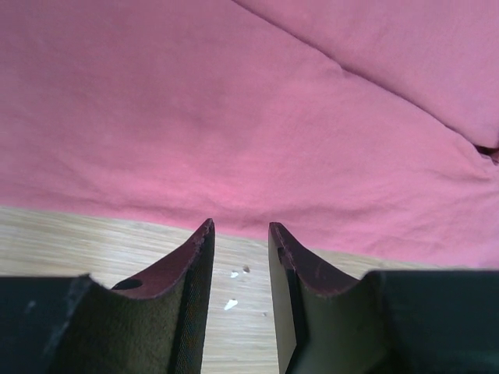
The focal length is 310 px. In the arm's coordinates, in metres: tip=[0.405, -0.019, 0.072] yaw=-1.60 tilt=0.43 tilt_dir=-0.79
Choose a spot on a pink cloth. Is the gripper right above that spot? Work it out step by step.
Pink cloth: pixel (177, 113)
Spot straight below the gripper: (216, 171)
Error right in the image ≈ -0.021 m
Error up in the image ≈ 0.040 m
Image right, in the arm's axes = (cos(yaw), sin(yaw)) = (cos(-1.60), sin(-1.60)) = (-0.029, -1.000)
Image up, in the arm's axes = (-sin(yaw), cos(yaw)) = (1.000, -0.029)
Move = error right × image right + error up × image up = -0.021 × (-0.029, -1.000) + 0.040 × (1.000, -0.029) = (0.041, 0.020) m
New position = tip + move = (0.405, -0.019) + (0.041, 0.020) = (0.446, 0.001) m
Distance to move = √(0.041² + 0.020²) = 0.046 m
Lined up (within 0.02 m)? 0.046 ≥ 0.02, so no
